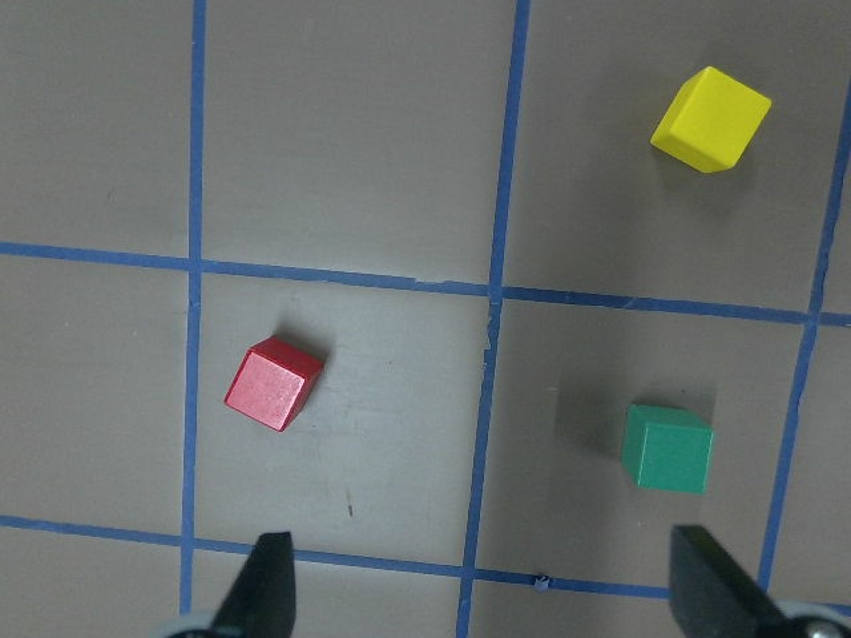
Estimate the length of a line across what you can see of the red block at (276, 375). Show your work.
Physical size ≈ 6.4 cm
Opposite edges: (255, 419), (292, 346)
Apparent size = √((292 - 255)² + (419 - 346)²) = 82 px
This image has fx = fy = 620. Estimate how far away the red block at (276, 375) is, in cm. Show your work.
Depth = focal length × physical size / apparent size = 620 × 6.4 / 82 = 48.4 cm
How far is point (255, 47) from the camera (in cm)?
46.6
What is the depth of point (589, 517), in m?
0.520
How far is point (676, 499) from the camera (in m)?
0.512
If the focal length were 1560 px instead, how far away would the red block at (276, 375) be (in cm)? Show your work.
Depth = focal length × physical size / apparent size = 1560 × 6.4 / 82 = 121.8 cm
